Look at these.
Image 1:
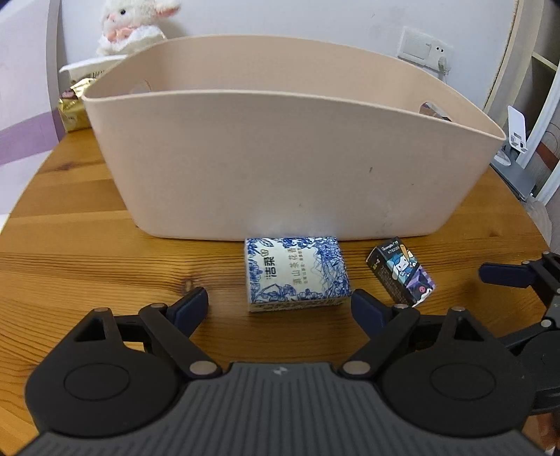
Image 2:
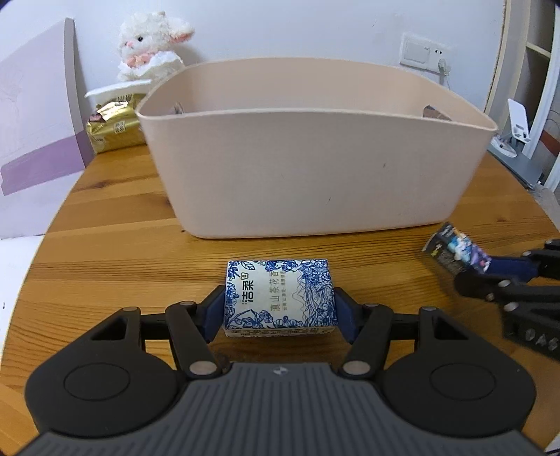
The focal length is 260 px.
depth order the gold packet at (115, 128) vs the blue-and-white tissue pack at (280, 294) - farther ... the gold packet
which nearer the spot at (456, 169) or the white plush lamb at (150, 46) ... the spot at (456, 169)
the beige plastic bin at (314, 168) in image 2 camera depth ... 157 millimeters
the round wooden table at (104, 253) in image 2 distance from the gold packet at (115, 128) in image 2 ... 231 millimeters
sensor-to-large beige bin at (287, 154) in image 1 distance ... 120 millimeters
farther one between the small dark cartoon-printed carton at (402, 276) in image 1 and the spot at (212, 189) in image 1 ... the small dark cartoon-printed carton at (402, 276) in image 1
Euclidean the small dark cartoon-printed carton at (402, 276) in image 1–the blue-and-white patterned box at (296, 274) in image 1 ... 72 millimeters
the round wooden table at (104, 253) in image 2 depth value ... 209 millimeters
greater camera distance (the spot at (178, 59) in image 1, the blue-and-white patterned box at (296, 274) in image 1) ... the spot at (178, 59) in image 1
